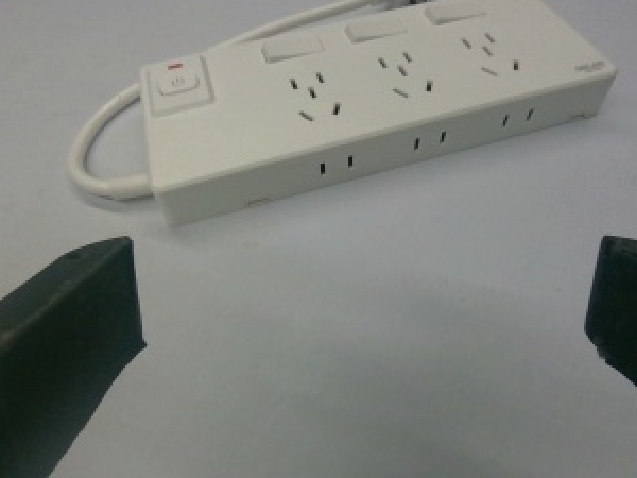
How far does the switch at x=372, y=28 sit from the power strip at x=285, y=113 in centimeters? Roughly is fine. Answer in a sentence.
As the crow flies, the power strip at x=285, y=113 to the switch at x=372, y=28 is 7 cm.
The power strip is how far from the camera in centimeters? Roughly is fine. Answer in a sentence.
Looking through the camera, the power strip is about 20 cm away.
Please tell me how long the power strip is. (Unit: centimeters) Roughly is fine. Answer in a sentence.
Based on the photo, the length of the power strip is estimated at 21 cm.
